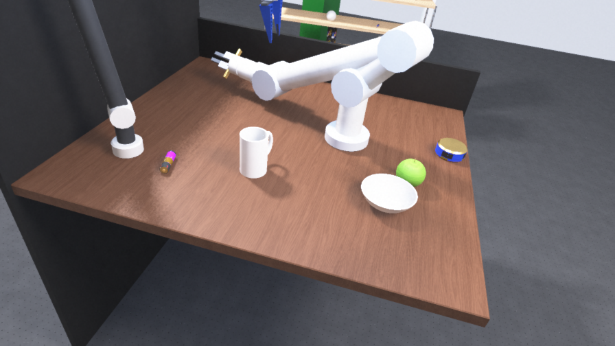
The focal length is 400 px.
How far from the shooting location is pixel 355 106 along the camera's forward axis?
41.89 inches

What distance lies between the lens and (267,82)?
3.955 feet

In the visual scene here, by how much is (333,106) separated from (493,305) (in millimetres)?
1031

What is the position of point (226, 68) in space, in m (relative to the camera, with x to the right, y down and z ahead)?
(-0.265, -0.342, 1.305)

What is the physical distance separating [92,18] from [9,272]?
3.852 ft

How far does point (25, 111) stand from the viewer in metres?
0.862

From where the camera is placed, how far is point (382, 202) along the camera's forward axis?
949 mm

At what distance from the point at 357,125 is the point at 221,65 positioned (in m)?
0.524

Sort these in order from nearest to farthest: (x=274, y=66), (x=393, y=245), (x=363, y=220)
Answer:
(x=393, y=245), (x=363, y=220), (x=274, y=66)

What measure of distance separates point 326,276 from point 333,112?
0.666 metres

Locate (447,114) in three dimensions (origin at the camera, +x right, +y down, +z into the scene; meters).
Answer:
(0.490, -0.205, 1.385)

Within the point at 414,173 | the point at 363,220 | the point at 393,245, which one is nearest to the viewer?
the point at 393,245

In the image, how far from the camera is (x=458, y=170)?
110.5 centimetres

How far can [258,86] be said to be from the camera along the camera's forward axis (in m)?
1.236

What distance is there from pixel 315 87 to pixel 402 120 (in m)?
0.345

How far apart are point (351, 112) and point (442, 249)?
433 mm

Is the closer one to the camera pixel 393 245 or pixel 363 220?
pixel 393 245

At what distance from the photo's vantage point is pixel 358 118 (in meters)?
1.091

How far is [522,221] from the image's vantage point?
2032mm

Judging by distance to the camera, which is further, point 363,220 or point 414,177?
point 414,177

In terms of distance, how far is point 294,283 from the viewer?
1572mm

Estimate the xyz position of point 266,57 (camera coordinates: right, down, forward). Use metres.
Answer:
(-0.154, -0.437, 1.499)

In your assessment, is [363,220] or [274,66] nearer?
[363,220]
